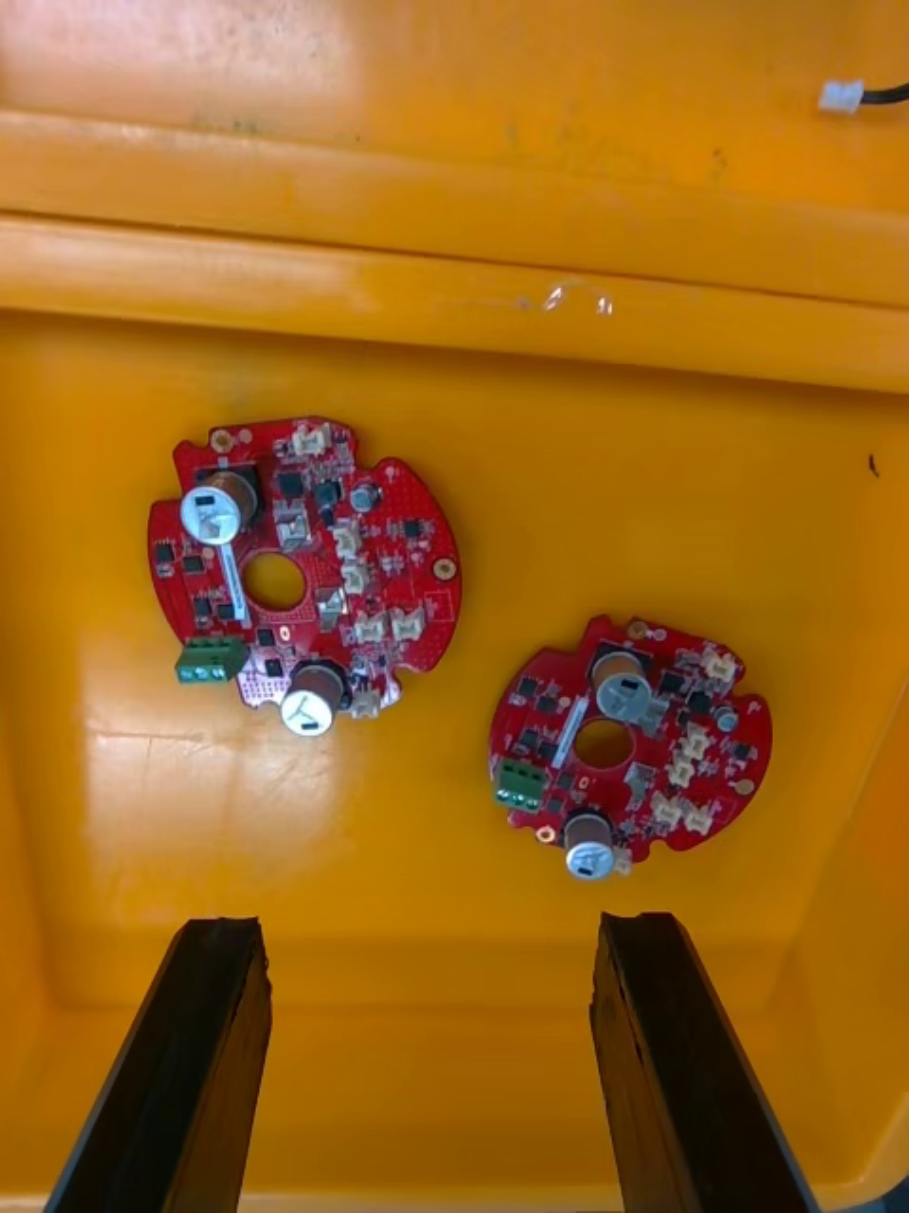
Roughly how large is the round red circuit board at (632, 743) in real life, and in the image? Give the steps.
Actual size ≈ 9.1 cm
Endpoints: (504, 693), (755, 791)
Apparent size = √((755 - 504)² + (791 - 693)²) = 269 px
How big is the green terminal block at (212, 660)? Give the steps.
Actual size ≈ 1.9 cm
Endpoints: (178, 660), (245, 660)
Apparent size = 245 - 178 = 67 px
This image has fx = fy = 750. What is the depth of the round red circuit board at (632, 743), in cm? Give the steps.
Distance from the camera = focal length · actual size / apparent size = 750 · 9.1 / 269 = 25.4 cm
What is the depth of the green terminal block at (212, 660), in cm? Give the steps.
Distance from the camera = focal length · actual size / apparent size = 750 · 1.9 / 67 = 21.3 cm
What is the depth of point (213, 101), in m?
0.173
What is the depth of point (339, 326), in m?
0.135
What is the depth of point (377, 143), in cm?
17.8
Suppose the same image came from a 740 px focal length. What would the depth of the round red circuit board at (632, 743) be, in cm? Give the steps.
Distance from the camera = focal length · actual size / apparent size = 740 · 9.1 / 269 = 25.0 cm
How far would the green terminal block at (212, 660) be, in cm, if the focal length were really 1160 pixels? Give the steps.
Distance from the camera = focal length · actual size / apparent size = 1160 · 1.9 / 67 = 32.9 cm
